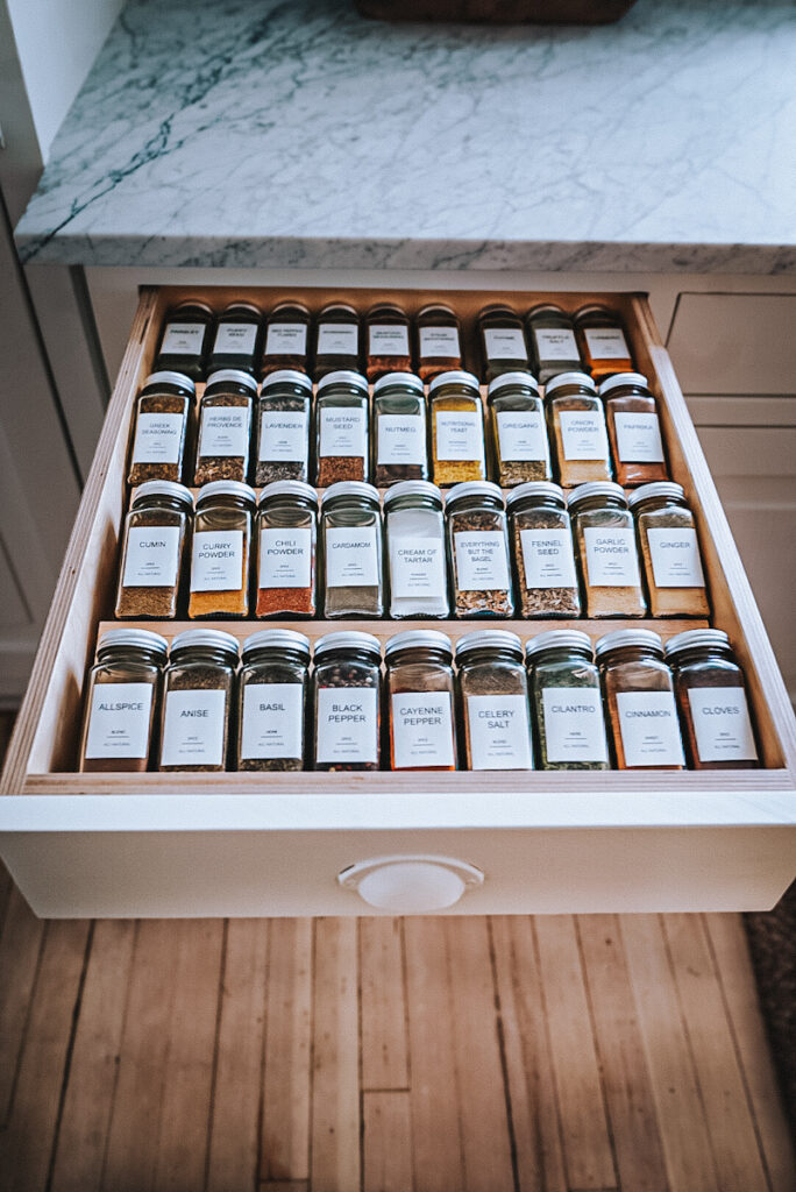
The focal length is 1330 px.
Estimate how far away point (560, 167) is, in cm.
112.9
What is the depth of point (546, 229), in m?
1.059
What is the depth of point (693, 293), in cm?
108.8
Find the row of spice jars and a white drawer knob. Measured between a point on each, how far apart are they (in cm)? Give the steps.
Row of spice jars: pixel (418, 701), depth ≈ 84.6 cm
White drawer knob: pixel (410, 882), depth ≈ 77.8 cm
Offset in the image plane ≈ 10.1 cm
Depth offset = 84.6 - 77.8 = 6.8 cm
Distance = √(offset in the image plane² + depth offset²) = √(10.1² + 6.8²) = 12.2 cm
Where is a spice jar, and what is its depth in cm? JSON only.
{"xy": [121, 702], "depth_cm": 83.8}
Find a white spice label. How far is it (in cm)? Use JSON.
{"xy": [194, 729], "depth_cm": 83.2}
